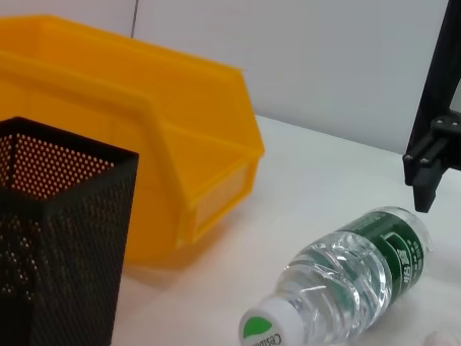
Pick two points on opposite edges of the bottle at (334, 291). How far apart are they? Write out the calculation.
Real size ≈ 5.9 cm
Opposite edges: (305, 246), (362, 332)
Size in the image = √((362 - 305)² + (332 - 246)²) = 103 px
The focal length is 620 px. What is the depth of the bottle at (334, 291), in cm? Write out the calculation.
Depth = focal length · real size / size in the image = 620 · 5.9 / 103 = 35.5 cm
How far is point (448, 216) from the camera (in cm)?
62.2
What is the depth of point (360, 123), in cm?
81.5
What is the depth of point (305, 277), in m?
0.35
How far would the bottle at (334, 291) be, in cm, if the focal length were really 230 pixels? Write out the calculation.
Depth = focal length · real size / size in the image = 230 · 5.9 / 103 = 13.2 cm
